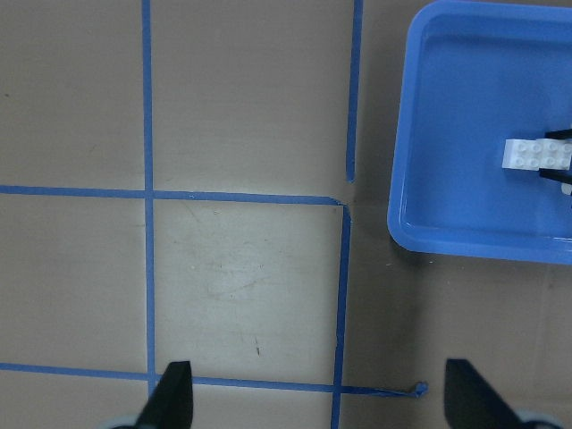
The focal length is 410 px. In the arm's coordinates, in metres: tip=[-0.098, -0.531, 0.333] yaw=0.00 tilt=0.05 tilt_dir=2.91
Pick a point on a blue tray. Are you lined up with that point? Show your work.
Blue tray: pixel (487, 75)
Going straight down, the gripper lands at: (315, 234)
Error right in the image ≈ 0.194 m
Error up in the image ≈ 0.179 m
Image right, in the arm's axes = (cos(yaw), sin(yaw)) = (cos(0.00), sin(0.00)) = (1.000, 0.000)
Image up, in the arm's axes = (-sin(yaw), cos(yaw)) = (0.000, 1.000)
Move = error right × image right + error up × image up = 0.194 × (1.000, 0.000) + 0.179 × (0.000, 1.000) = (0.194, 0.179) m
Target = tip + move = (-0.098, -0.531) + (0.194, 0.179) = (0.096, -0.352) m
Distance to move = √(0.194² + 0.179²) = 0.264 m
Lined up (within 0.02 m)? 0.264 ≥ 0.02, so no
